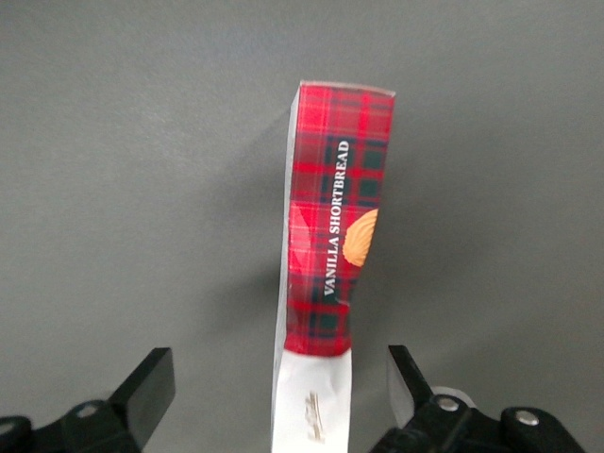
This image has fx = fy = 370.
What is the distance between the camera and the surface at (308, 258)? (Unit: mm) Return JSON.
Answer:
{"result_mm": 173}
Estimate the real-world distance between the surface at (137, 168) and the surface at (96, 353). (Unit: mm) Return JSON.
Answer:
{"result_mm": 144}
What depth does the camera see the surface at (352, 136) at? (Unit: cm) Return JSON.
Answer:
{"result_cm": 16.2}
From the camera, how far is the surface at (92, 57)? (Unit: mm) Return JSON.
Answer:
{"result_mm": 227}
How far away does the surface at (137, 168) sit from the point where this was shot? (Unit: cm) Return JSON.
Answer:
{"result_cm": 24.6}
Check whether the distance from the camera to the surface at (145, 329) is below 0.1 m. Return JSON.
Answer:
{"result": false}
